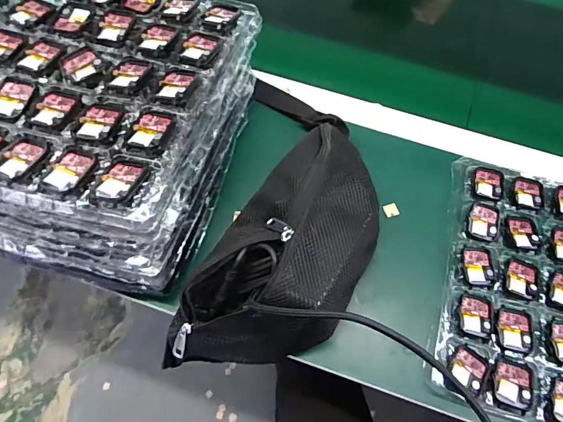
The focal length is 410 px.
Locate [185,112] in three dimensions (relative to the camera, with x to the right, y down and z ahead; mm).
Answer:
(-91, -97, 407)

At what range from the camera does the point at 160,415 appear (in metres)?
1.069

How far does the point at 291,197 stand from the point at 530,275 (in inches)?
11.23

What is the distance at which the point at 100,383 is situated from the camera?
1.115m

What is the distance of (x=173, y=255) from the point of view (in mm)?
443

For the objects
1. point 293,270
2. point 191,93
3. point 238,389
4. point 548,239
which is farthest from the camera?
point 238,389

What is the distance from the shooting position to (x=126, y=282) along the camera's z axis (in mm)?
446

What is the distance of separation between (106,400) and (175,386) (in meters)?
0.167

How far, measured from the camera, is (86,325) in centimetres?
117.8

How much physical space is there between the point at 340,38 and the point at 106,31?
920 mm

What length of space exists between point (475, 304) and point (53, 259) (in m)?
0.444

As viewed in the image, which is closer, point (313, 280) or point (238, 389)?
point (313, 280)

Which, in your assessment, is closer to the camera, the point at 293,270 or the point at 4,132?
the point at 293,270

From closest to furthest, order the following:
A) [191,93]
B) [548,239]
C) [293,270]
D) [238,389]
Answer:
[293,270] → [191,93] → [548,239] → [238,389]

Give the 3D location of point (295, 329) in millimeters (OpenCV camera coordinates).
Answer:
(16, 110, 395)

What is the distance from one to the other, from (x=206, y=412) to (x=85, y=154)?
34.23 inches

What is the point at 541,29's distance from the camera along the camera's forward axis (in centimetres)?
110.9

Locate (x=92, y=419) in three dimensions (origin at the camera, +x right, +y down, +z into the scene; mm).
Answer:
(-440, 493, 1082)

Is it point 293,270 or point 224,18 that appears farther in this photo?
point 224,18

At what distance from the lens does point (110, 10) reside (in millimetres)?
465

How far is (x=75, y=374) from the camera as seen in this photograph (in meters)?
1.132

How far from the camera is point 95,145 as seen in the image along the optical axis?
390mm

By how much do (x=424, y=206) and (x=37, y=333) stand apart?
110.7 cm
